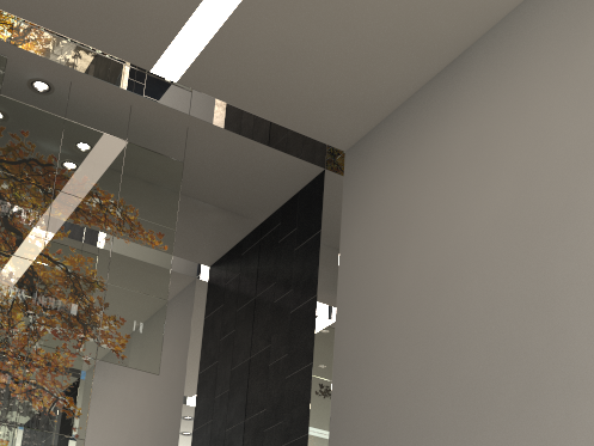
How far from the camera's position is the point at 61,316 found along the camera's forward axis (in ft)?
22.7

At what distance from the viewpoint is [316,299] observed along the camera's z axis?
7875 millimetres

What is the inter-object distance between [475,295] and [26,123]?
3.35 meters

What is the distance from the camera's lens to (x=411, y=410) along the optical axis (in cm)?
627

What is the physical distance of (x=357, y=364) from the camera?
702 centimetres

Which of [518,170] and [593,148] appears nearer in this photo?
[593,148]

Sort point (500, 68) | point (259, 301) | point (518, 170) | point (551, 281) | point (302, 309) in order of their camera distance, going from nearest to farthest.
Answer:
point (551, 281) → point (518, 170) → point (500, 68) → point (302, 309) → point (259, 301)

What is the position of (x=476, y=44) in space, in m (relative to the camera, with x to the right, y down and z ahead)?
(1.17, -1.13, 6.98)

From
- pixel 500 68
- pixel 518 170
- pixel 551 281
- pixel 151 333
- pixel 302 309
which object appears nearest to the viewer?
pixel 551 281

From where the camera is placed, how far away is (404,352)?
655 cm

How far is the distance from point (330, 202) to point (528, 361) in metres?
3.02

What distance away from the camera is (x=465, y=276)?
623 centimetres

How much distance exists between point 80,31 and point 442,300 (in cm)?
301

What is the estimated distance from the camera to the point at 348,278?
24.7ft

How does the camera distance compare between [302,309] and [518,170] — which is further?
[302,309]

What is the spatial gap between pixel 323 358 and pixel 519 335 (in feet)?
7.18

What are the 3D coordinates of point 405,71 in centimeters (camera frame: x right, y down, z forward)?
(75, -101, 732)

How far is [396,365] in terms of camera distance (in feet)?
21.6

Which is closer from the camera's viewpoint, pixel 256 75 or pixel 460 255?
pixel 460 255

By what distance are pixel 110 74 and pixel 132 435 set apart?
2.63 meters

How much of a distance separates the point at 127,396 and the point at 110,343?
3.40ft

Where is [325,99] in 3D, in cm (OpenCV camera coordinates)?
(21, -86, 766)

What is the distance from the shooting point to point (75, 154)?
7479 mm
